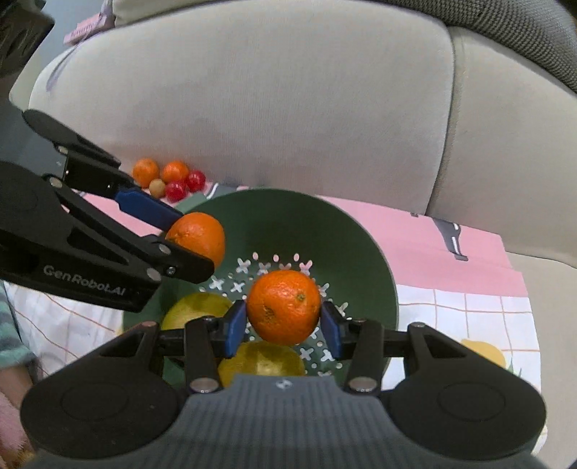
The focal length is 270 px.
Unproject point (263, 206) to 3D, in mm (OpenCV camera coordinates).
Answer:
(-19, -33, 232)

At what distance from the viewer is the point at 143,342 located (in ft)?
0.243

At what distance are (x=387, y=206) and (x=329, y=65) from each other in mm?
198

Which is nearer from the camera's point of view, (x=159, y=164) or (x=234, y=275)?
(x=234, y=275)

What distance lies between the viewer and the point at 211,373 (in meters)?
0.063

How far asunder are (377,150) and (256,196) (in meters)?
0.179

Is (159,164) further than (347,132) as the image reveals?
Yes

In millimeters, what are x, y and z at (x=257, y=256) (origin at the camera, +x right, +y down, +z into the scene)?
(-28, 12, 268)

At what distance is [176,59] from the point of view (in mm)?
302

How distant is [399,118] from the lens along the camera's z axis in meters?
0.285

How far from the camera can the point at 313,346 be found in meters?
0.229

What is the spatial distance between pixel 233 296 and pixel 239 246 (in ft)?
0.158

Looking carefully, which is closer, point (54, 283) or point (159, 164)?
point (54, 283)

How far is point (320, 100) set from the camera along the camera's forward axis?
296 millimetres

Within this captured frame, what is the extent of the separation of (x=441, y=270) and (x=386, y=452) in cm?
27.2

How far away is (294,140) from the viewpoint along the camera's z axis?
0.327 m

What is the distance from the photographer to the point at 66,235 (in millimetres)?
67

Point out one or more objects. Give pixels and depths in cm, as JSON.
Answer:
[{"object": "bowl", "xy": [288, 216], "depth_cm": 23.4}]
